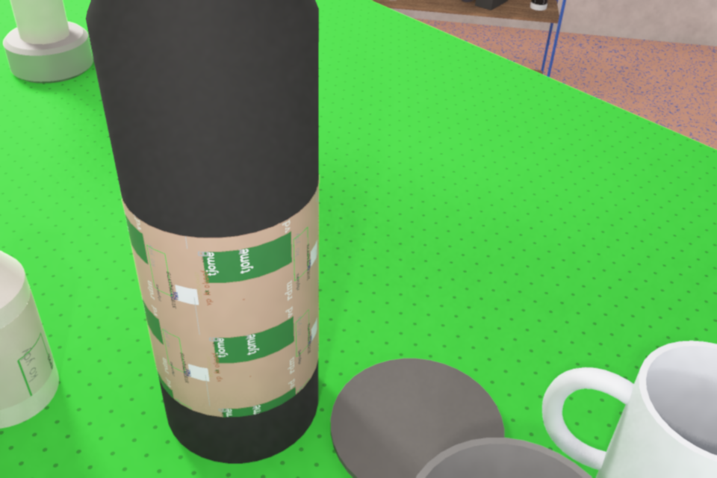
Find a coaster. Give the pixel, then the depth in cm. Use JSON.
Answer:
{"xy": [408, 417], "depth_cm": 41.7}

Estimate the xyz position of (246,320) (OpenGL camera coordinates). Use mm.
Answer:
(-50, -37, -329)

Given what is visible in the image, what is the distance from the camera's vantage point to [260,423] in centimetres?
37.7

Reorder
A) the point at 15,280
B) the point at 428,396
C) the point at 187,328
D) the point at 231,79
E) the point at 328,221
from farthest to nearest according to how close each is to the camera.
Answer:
the point at 328,221 → the point at 428,396 → the point at 15,280 → the point at 187,328 → the point at 231,79

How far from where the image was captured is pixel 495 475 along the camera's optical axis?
0.303m

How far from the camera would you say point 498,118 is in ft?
2.292

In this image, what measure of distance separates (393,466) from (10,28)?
0.691 m

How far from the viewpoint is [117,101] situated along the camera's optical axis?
0.270m

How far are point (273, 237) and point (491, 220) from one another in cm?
29.9

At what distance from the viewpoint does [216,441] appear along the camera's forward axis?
15.05 inches

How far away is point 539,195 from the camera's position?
1.971 feet

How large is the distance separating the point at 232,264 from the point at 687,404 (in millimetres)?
238

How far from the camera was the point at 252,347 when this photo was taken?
13.43 inches

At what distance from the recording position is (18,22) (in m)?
0.701

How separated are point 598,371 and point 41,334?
0.294 meters

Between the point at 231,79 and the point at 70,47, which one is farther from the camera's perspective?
the point at 70,47

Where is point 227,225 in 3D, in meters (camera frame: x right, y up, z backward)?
(-0.053, 0.005, -0.294)

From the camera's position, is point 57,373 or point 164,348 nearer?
point 164,348
